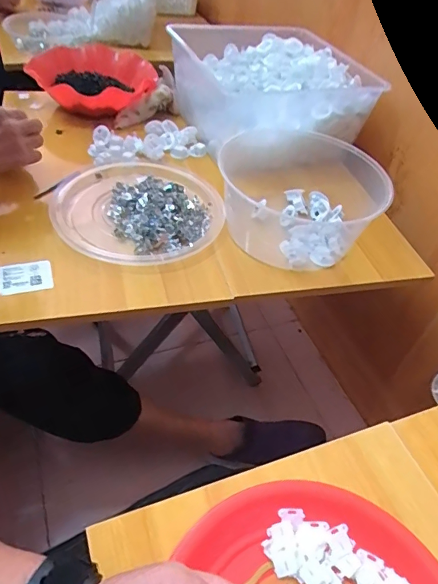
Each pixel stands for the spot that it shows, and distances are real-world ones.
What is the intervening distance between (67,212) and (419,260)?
51.1 cm

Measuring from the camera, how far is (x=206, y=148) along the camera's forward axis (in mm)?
790

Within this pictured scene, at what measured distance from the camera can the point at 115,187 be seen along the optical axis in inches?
26.32

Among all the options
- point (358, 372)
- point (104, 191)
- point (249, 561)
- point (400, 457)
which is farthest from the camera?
point (358, 372)

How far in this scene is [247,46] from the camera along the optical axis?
87.7 cm

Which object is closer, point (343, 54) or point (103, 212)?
point (103, 212)

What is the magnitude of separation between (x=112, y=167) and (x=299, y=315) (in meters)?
0.66

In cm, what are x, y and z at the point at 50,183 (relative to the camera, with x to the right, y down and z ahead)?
(-25.7, -16.6, 67.5)

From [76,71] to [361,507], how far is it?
0.96 metres

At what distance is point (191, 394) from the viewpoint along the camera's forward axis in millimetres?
1272

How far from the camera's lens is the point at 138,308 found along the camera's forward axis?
51.1 centimetres

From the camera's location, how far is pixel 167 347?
3.967ft

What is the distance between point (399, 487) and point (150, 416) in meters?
0.46

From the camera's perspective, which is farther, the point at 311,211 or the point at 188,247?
the point at 311,211

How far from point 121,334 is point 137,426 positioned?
0.39 m

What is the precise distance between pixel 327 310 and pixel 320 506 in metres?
0.77

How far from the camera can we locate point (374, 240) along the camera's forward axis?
62.5 cm

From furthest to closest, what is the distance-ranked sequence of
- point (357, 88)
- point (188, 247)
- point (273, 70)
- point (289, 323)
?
point (289, 323) → point (273, 70) → point (357, 88) → point (188, 247)

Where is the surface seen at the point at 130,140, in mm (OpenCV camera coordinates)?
(-154, -265, 770)

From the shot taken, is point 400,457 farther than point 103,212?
No

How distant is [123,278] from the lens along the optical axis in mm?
551

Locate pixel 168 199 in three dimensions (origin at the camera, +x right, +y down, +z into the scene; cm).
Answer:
(-7.2, -13.3, 63.3)

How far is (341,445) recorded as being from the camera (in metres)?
0.43
